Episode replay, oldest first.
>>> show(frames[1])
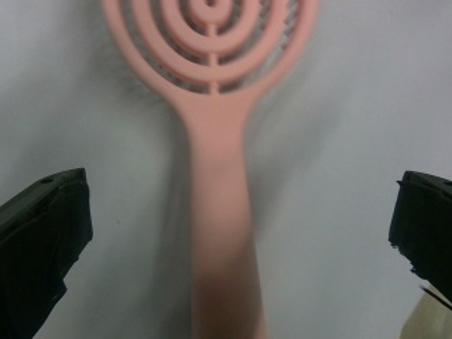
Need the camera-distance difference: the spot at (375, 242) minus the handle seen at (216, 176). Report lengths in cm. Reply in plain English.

The depth offset of the spot at (375, 242) relative to the handle seen at (216, 176) is 5 centimetres.

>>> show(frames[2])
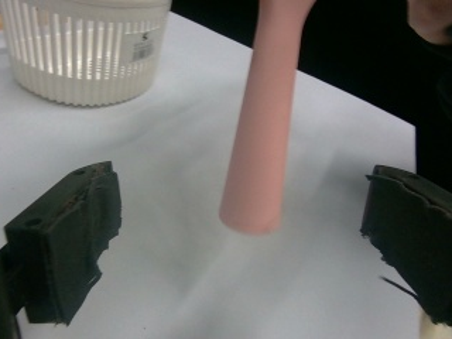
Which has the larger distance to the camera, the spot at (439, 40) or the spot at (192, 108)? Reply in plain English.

In terms of distance to the camera, between the spot at (439, 40) and the spot at (192, 108) the larger belongs to the spot at (192, 108).

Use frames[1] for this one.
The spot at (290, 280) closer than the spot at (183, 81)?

No.

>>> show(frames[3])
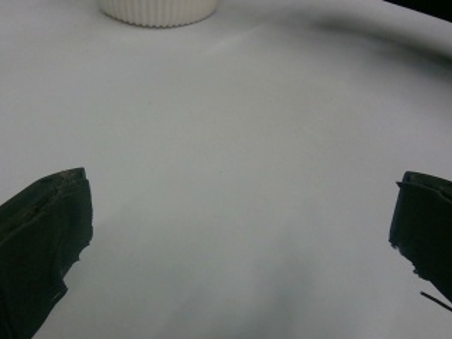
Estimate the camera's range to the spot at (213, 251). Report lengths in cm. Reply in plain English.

The picture puts the spot at (213, 251) at a depth of 16 centimetres.

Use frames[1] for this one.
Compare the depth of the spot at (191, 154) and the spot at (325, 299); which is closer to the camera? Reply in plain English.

Weighing the spot at (191, 154) against the spot at (325, 299) for camera distance, the nearer is the spot at (191, 154).

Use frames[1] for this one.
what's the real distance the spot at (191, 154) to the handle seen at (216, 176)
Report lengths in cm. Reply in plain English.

In the real scene, the spot at (191, 154) and the handle seen at (216, 176) are separated by 1 centimetre, point to point.

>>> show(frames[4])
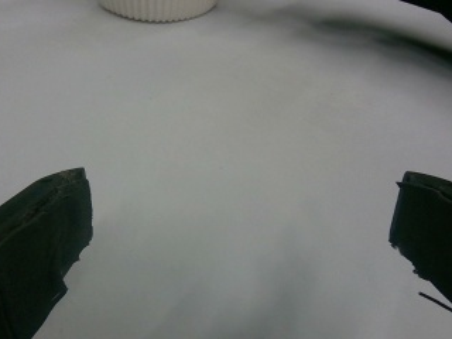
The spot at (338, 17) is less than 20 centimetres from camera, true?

No.

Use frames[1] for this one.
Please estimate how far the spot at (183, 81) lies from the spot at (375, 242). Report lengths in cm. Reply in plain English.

Going straight from the spot at (183, 81) to the spot at (375, 242) covers 12 centimetres.

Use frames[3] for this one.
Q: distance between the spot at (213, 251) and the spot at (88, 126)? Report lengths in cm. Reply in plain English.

distance from the spot at (213, 251) to the spot at (88, 126) is roughly 12 centimetres

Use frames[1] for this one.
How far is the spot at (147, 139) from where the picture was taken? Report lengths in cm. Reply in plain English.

The distance between the camera and the spot at (147, 139) comes out to 13 centimetres.

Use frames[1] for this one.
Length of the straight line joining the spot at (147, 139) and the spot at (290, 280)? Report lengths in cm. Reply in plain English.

In the real scene, the spot at (147, 139) and the spot at (290, 280) are separated by 9 centimetres, point to point.

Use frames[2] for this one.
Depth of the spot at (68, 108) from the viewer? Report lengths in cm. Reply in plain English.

The scene depth at the spot at (68, 108) is 27 centimetres.

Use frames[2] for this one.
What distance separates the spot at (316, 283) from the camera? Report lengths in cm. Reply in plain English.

Seen from the camera, the spot at (316, 283) lies at a depth of 21 centimetres.

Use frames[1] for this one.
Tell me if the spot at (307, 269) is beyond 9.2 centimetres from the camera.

Yes.

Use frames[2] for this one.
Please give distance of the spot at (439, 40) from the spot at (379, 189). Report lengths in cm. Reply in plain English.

The spot at (439, 40) and the spot at (379, 189) are 14 centimetres apart.

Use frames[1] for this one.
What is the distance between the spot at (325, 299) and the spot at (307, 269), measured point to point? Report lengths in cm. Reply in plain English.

The segment joining the spot at (325, 299) and the spot at (307, 269) has a length of 2 centimetres.

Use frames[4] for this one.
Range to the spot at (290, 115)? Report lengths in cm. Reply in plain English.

The distance from the camera to the spot at (290, 115) is 24 centimetres.

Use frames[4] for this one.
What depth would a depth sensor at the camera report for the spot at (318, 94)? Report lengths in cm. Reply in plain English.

The estimated depth of the spot at (318, 94) from the camera is 27 centimetres.

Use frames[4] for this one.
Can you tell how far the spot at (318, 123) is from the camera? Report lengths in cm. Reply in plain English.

The spot at (318, 123) lies at roughly 24 centimetres from the camera.

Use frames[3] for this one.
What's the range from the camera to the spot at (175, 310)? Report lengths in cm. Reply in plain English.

The distance between the lens and the spot at (175, 310) is 13 centimetres.

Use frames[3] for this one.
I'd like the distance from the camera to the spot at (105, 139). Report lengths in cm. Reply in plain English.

The spot at (105, 139) lies at roughly 20 centimetres from the camera.

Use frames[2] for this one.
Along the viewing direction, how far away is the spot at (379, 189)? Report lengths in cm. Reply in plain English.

The spot at (379, 189) lies at roughly 9 centimetres from the camera.

